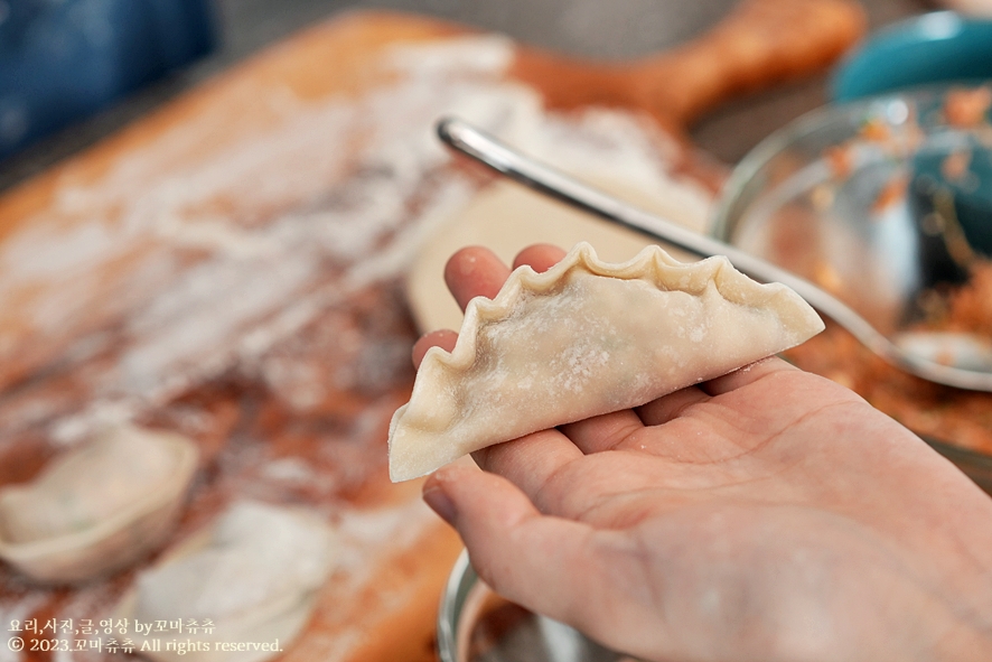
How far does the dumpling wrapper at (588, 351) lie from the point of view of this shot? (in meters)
0.257 meters
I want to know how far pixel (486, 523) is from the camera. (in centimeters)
21.5 centimeters
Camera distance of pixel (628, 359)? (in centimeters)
25.7 centimeters
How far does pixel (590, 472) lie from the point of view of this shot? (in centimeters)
23.0 centimeters
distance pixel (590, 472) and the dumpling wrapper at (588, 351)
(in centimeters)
3.6 centimeters
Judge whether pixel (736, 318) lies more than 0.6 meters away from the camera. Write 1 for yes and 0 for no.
0
